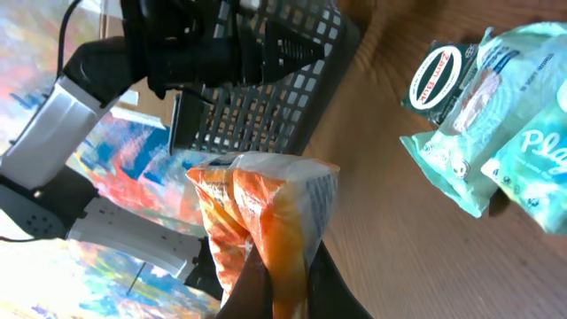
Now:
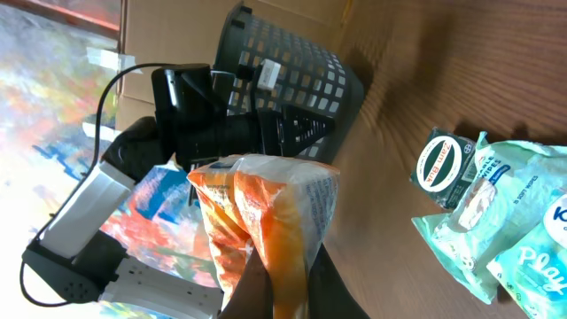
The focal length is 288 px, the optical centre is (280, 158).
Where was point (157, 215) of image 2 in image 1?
[142, 175]
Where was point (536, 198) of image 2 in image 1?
[548, 82]
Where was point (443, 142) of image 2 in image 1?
[441, 53]
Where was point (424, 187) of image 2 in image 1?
[417, 106]
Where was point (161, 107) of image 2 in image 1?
[130, 17]
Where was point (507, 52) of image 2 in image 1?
out of view
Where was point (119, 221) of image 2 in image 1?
[103, 180]
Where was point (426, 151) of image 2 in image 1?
[422, 69]
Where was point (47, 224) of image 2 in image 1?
[7, 151]
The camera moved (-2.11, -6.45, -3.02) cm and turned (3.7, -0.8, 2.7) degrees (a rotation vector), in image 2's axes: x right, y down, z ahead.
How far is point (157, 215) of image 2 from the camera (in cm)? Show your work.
In image 1: (142, 175)
Lens distortion: small
With the camera's turn undone = (142, 175) rotated by (-3.7, 0.8, -2.7) degrees = (147, 200)
Shift in y = 200 - 215 = -15 px
Pixels from centre = 200 - 158 = 42 px
Depth = (focal length · move down - pixels from centre · move ahead) / shift = (288 · (-6.45) - 42 · (-3.02)) / (-15) = (-1857.6 - (-126.84)) / (-15) = -1730.76 / (-15) = 115.4 cm
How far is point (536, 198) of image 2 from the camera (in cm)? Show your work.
In image 1: (548, 82)
Lens distortion: small
With the camera's turn undone = (548, 82) rotated by (-3.7, 0.8, -2.7) degrees = (548, 88)
Shift in y = 88 - 198 = -110 px
Pixels from centre = 88 - 158 = -70 px
Depth = (focal length · move down - pixels from centre · move ahead) / shift = (288 · (-6.45) - (-70) · (-3.02)) / (-110) = (-1857.6 - 211.4) / (-110) = -2069 / (-110) = 18.8 cm
